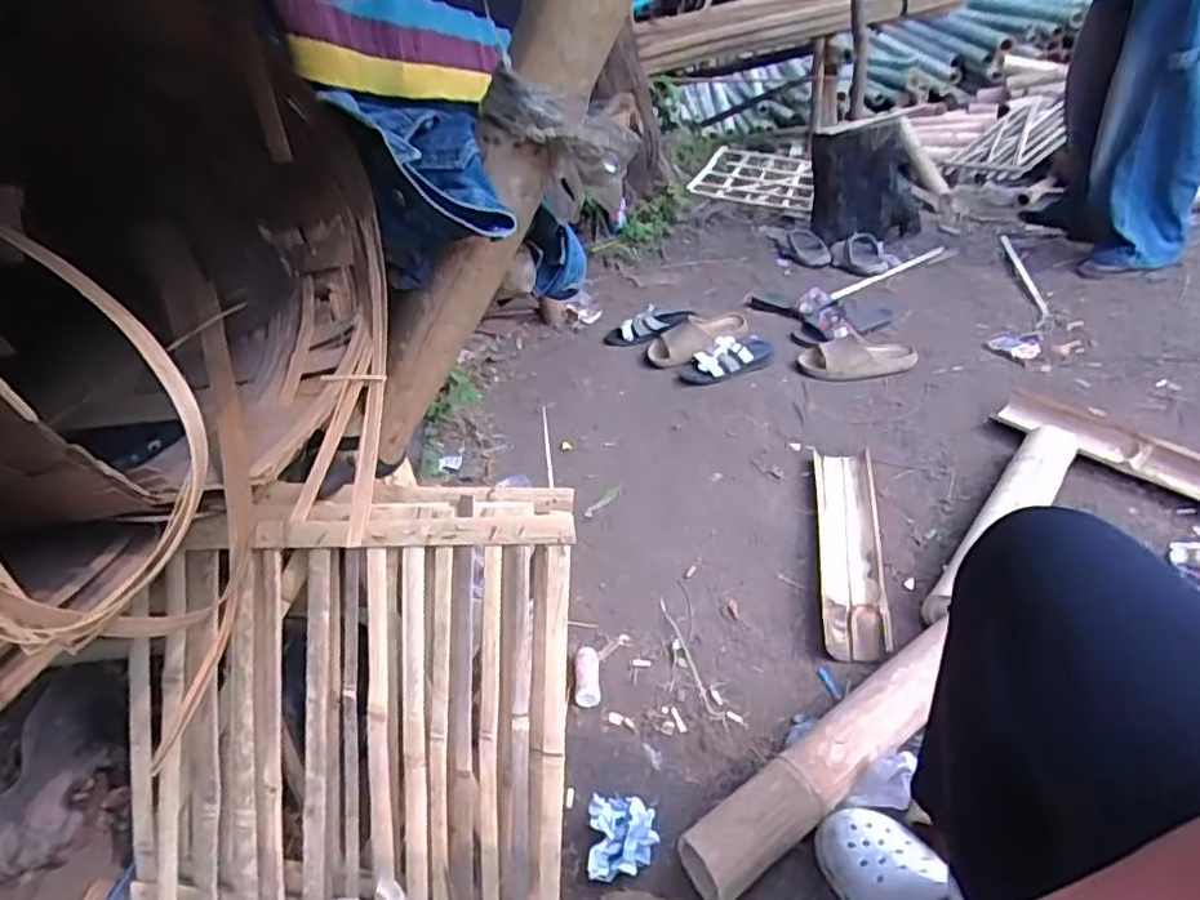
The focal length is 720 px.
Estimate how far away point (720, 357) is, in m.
1.728
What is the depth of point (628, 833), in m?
0.843
